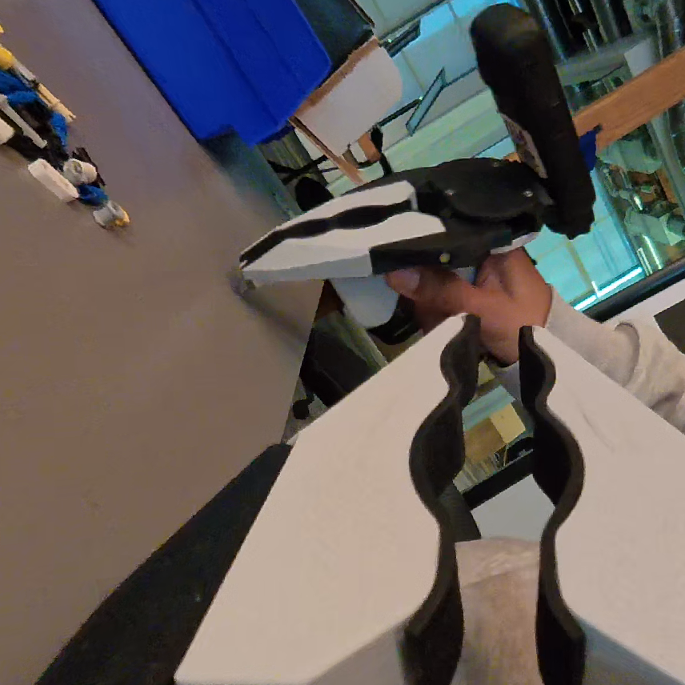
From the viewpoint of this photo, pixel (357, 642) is 67 mm away.
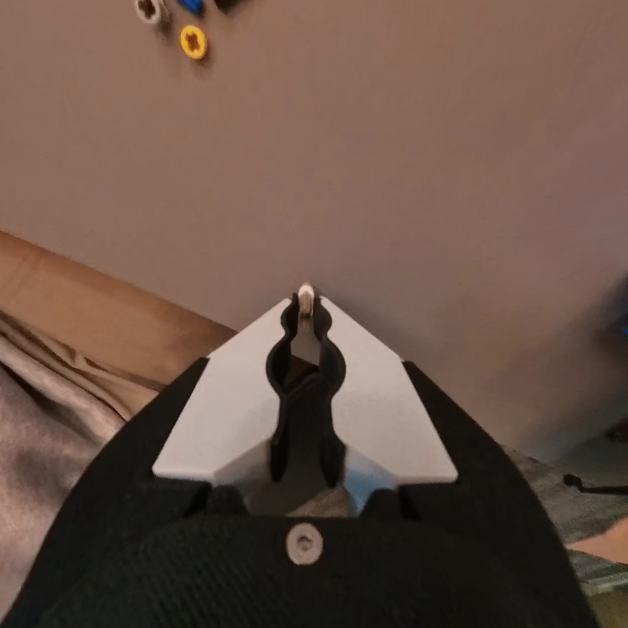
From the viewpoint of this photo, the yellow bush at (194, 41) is 103 mm away.
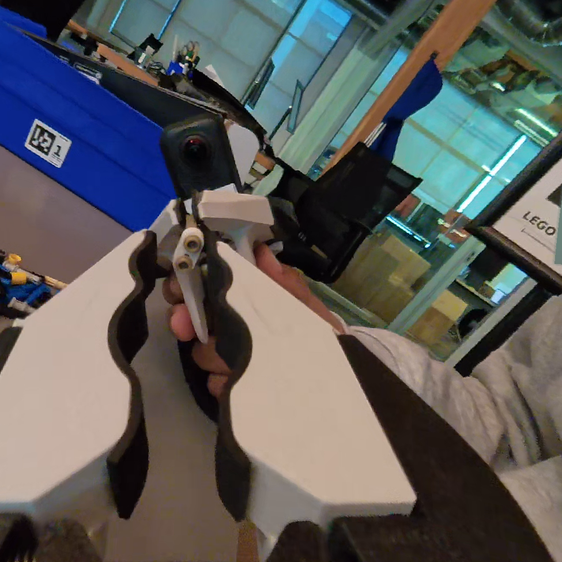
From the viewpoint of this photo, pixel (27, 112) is 398 mm away.
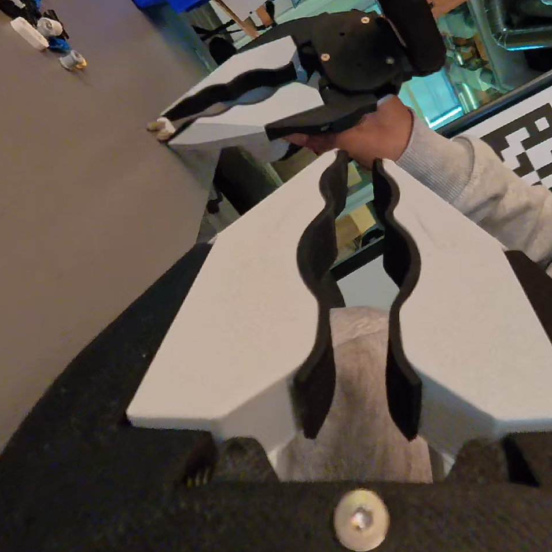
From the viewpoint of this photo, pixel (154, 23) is 429 mm away.
